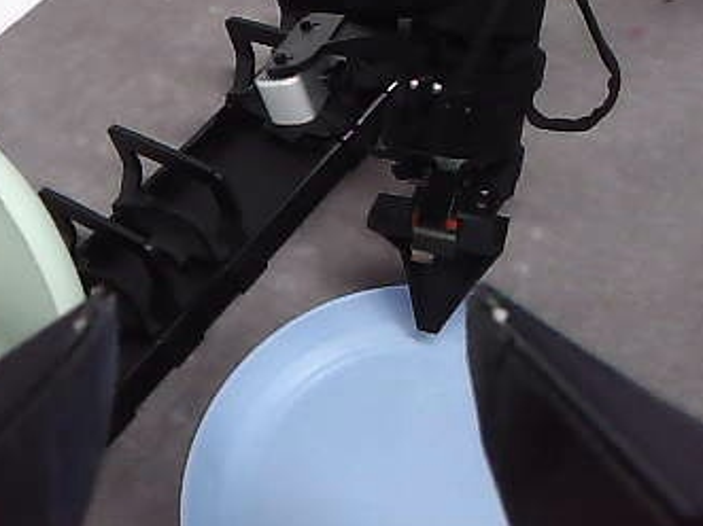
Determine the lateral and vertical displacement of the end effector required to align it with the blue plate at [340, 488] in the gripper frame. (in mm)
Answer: You point straight at the blue plate at [340, 488] after moving 23 millimeters to the right and 251 millimeters down.
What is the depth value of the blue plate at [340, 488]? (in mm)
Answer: The range from the camera to the blue plate at [340, 488] is 460 millimeters.
